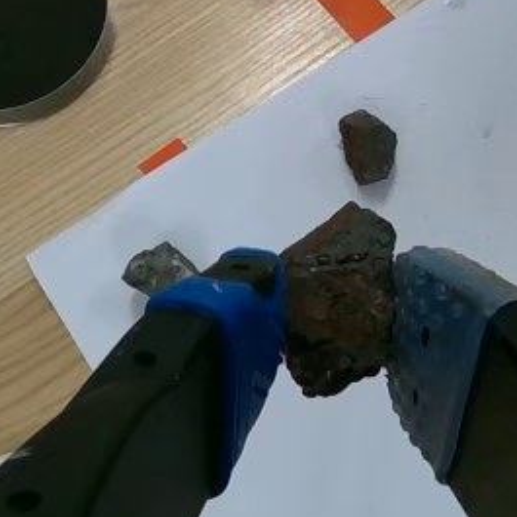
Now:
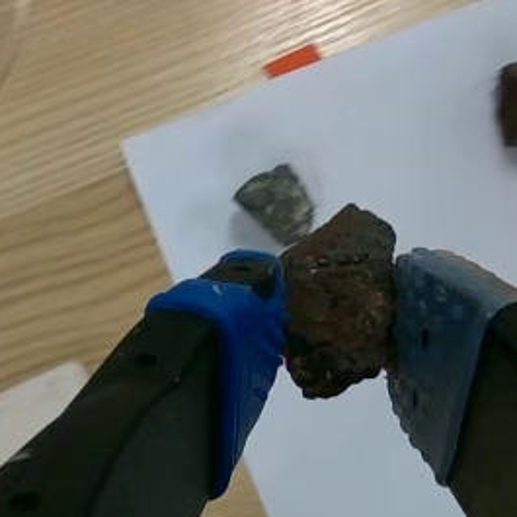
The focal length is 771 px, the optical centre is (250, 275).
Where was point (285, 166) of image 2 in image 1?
[166, 243]
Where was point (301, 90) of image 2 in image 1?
[174, 177]
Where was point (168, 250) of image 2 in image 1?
[79, 340]
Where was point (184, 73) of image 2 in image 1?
[72, 186]
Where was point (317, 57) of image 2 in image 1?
[182, 148]
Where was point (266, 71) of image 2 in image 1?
[141, 169]
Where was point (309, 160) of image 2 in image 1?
[186, 233]
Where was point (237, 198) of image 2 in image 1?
[124, 278]
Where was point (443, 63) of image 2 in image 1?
[291, 129]
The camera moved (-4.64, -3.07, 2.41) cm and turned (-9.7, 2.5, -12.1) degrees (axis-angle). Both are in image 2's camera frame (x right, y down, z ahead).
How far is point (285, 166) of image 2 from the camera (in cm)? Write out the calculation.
Same point in image 1: (166, 243)
Lens distortion: small
With the camera's turn undone = (166, 243) rotated by (9.7, -2.5, 12.1) degrees = (152, 89)
Disparity in x = 152 - 285 = -133 px
Pixels from centre = 152 - 250 = -98 px
Depth = (focal length · move right - pixels from centre · move ahead) / disparity = (771 · (-4.64) - (-98) · 2.41) / (-133) = (-3577.44 - (-236.18)) / (-133) = -3341.26 / (-133) = 25.1 cm
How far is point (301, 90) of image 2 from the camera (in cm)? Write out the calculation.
Same point in image 1: (174, 177)
Lens distortion: small
With the camera's turn undone = (174, 177) rotated by (9.7, -2.5, 12.1) degrees = (174, 22)
Disparity in x = 174 - 301 = -127 px
Pixels from centre = 174 - 250 = -76 px
Depth = (focal length · move right - pixels from centre · move ahead) / disparity = (771 · (-4.64) - (-76) · 2.41) / (-127) = (-3577.44 - (-183.16)) / (-127) = -3394.28 / (-127) = 26.7 cm
